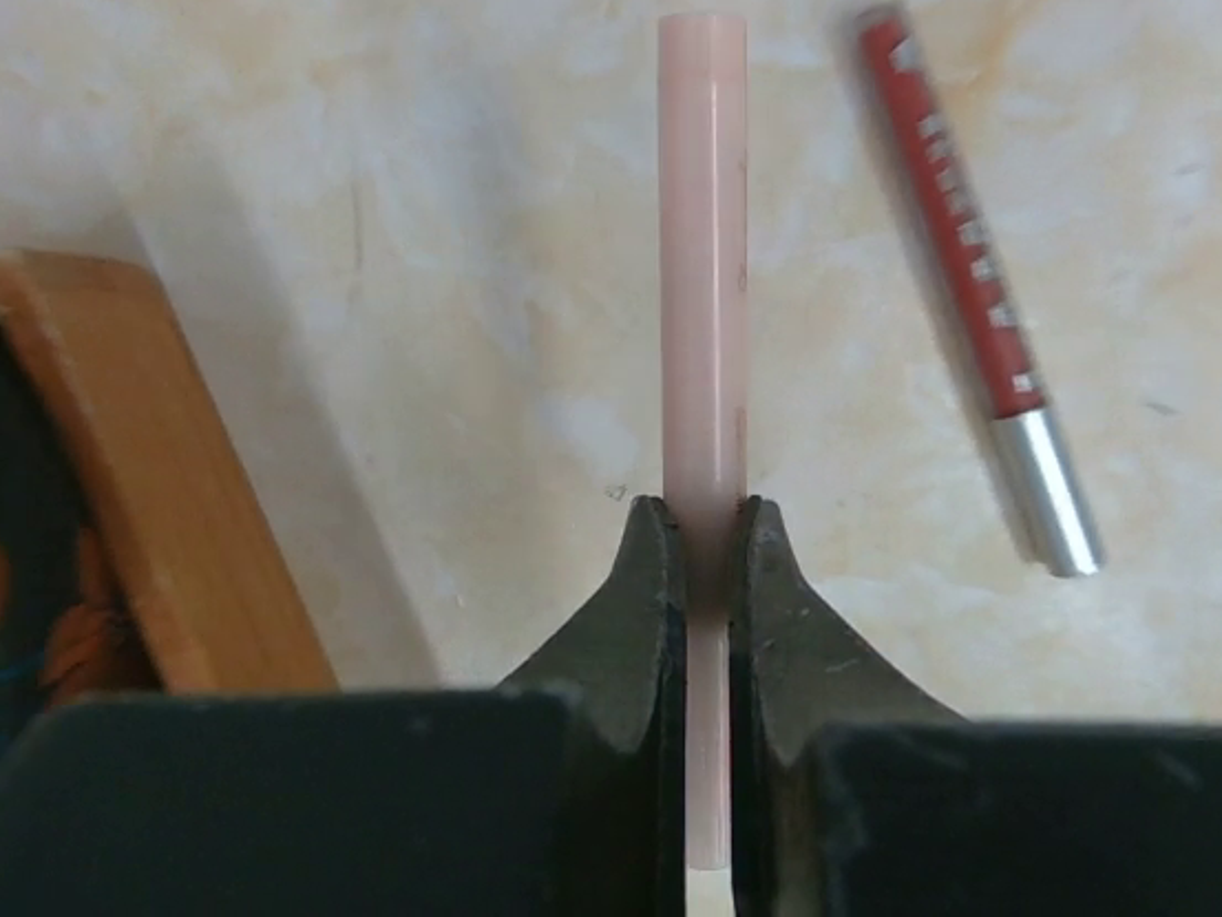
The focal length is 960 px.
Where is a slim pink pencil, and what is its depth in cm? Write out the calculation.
Pixel: (701, 38)
Edge pixels: (664, 440), (743, 440)
Size in the image = 743 - 664 = 79 px
Real size ≈ 1.1 cm
Depth = focal length × real size / size in the image = 960 × 1.1 / 79 = 13.4 cm
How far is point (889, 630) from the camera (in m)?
0.22
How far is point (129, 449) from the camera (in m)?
0.16
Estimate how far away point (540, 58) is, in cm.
20.6
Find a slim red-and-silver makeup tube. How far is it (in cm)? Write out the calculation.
Pixel: (1026, 436)
Edge pixels: (873, 9), (1076, 575)
Size in the image = √((1076 - 873)² + (575 - 9)²) = 601 px
Real size ≈ 13.6 cm
Depth = focal length × real size / size in the image = 960 × 13.6 / 601 = 21.7 cm
